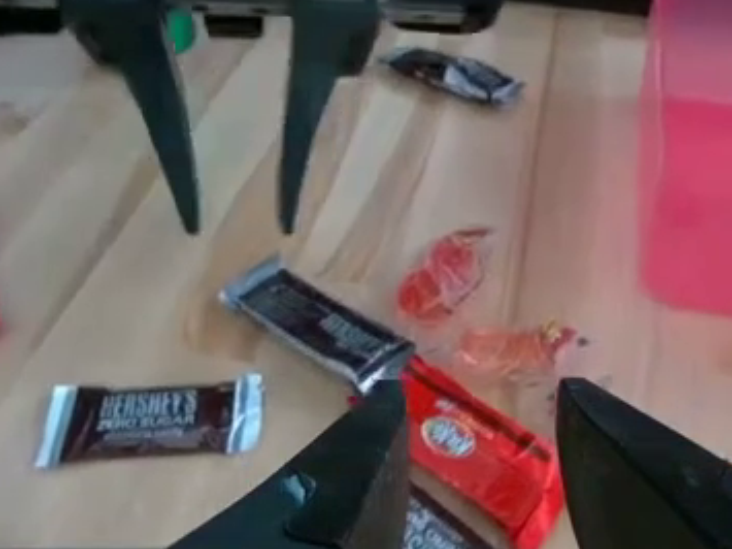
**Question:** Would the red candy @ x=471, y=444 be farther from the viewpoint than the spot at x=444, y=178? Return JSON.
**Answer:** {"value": false}

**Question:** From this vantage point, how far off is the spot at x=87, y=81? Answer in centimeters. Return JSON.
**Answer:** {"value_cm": 42}

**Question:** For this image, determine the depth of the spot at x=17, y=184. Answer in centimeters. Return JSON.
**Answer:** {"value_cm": 35}

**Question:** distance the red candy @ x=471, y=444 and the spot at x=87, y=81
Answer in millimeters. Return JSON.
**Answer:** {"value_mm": 328}

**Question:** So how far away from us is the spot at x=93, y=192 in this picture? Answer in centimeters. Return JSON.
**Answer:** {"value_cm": 35}

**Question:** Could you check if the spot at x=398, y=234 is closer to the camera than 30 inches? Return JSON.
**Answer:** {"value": true}

